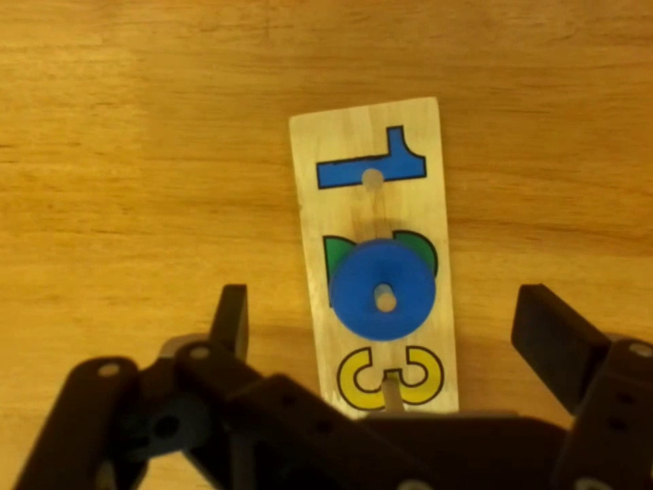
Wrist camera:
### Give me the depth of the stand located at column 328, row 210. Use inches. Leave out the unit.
7.7

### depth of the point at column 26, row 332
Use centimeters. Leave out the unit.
20.9

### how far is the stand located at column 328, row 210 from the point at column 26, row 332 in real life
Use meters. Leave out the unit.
0.141

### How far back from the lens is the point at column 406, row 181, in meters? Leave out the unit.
0.194

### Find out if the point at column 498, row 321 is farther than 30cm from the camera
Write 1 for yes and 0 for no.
0

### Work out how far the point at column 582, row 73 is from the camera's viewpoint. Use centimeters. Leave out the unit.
18.9

